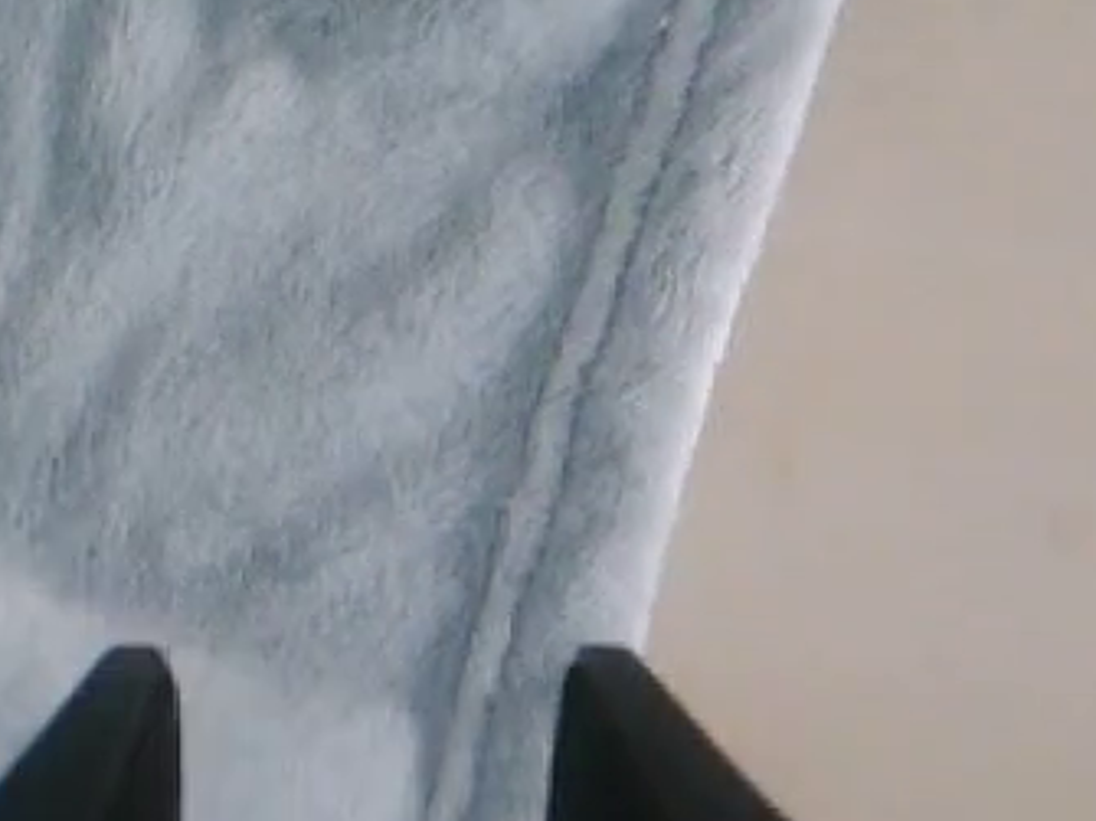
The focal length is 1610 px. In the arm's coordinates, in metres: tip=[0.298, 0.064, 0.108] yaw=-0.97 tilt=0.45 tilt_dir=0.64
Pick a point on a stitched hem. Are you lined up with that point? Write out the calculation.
Stitched hem: at (597, 374)
Where the gripper would land: (373, 631)
Offset right in the image ≈ 0.032 m
Offset up in the image ≈ 0.038 m
Image right, in the arm's axes = (cos(yaw), sin(yaw)) = (cos(-0.97), sin(-0.97)) = (0.565, -0.825)
Image up, in the arm's axes = (-sin(yaw), cos(yaw)) = (0.825, 0.565)
Move = offset right × image right + offset up × image up = 0.032 × (0.565, -0.825) + 0.038 × (0.825, 0.565) = (0.049, -0.005) m
Goal = tip + move = (0.298, 0.064) + (0.049, -0.005) = (0.347, 0.059) m
Distance to move = √(0.049² + (-0.005)²) = 0.049 m
Lined up (within 0.02 m)? 0.049 ≥ 0.02, so no
